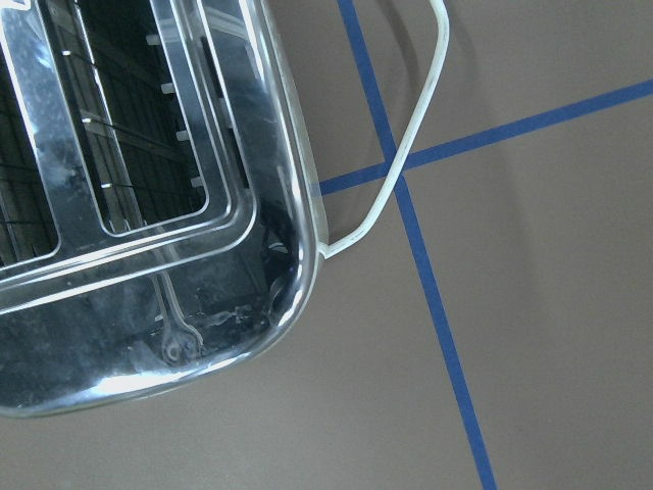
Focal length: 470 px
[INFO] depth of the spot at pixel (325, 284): 14 inches
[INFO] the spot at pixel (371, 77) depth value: 13 inches
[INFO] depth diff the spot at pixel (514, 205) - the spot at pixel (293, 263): 7 inches
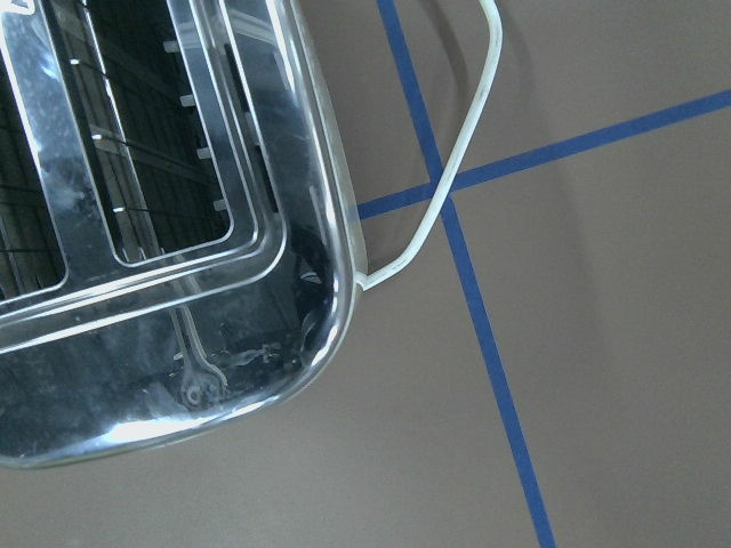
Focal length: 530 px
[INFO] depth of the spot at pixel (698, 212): 13 inches
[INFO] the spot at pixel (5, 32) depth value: 6 inches
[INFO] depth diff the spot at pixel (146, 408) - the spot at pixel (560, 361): -7 inches
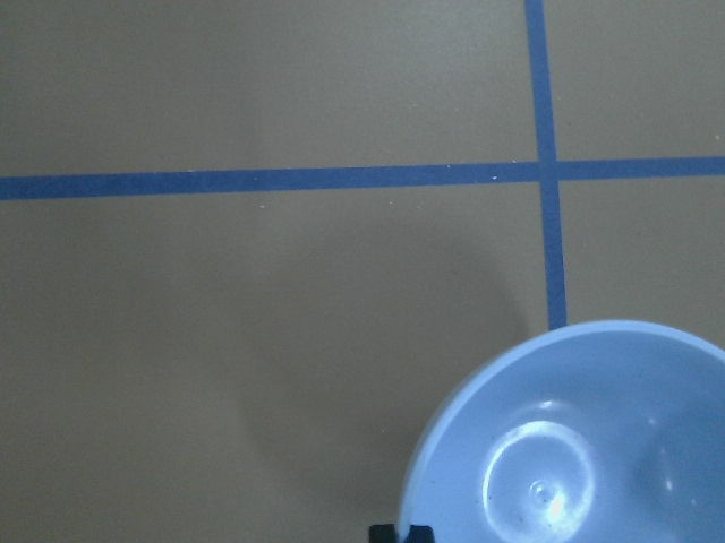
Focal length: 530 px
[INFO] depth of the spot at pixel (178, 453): 9 inches
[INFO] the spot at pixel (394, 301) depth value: 10 inches
